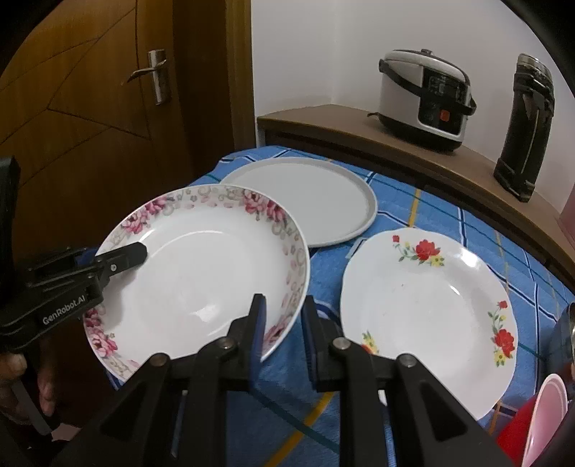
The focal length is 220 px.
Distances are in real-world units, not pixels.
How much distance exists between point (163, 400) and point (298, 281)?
9.8cm

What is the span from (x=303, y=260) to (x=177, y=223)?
0.13 metres

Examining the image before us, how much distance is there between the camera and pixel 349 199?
26.7cm

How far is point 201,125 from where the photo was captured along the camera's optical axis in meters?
0.46

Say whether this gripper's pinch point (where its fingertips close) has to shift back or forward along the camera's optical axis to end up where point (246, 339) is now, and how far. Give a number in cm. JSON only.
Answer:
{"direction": "back", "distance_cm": 4.8}

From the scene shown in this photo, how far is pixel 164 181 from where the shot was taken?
53.4 cm

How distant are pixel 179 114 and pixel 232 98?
0.691ft

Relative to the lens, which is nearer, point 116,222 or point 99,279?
point 99,279

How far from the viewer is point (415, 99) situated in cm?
28.2

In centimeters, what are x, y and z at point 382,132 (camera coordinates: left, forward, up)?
(-21.9, 39.2, 24.6)

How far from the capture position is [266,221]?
6.83 inches

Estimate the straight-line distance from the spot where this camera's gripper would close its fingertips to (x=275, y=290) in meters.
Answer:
0.02

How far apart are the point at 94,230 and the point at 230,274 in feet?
1.64

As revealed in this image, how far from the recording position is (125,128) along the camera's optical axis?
0.37 meters

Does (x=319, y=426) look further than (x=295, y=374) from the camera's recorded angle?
No

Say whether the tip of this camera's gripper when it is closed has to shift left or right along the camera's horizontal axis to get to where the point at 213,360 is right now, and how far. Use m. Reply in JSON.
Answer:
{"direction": "left", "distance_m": 0.024}

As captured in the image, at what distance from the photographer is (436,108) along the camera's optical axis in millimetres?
269

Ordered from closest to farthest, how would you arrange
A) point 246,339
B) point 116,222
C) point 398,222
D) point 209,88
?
point 246,339, point 398,222, point 209,88, point 116,222

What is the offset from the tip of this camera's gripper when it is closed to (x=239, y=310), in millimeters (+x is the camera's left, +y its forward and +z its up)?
(28, 11, -6)

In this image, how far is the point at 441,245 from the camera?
17.7 cm

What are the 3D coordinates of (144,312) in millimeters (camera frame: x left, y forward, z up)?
(102, 136, -50)

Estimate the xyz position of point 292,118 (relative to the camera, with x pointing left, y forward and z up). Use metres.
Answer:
(-0.026, 0.432, 0.284)

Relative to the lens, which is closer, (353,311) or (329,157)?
(353,311)

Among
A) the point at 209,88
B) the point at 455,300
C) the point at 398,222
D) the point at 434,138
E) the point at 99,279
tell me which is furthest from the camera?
the point at 209,88

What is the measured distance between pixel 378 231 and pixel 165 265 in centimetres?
21.2

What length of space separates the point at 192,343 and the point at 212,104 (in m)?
0.47

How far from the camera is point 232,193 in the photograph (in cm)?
18.9
